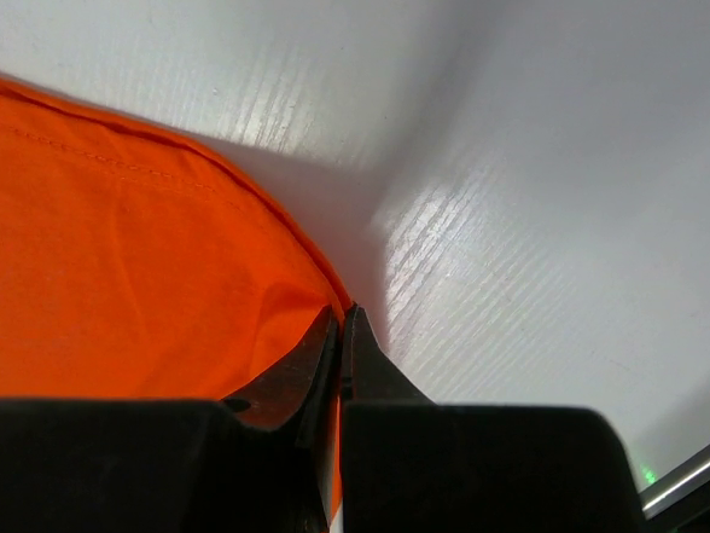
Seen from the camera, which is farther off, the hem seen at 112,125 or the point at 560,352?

The point at 560,352.

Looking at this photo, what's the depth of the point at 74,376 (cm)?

Roughly 21.6 centimeters from the viewpoint.

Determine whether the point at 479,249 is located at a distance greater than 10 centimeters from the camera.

yes

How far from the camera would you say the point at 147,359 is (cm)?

That's 20.3 centimeters.

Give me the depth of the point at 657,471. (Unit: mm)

Somewhere near 230 millimeters.

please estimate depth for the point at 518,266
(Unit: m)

0.174 meters.

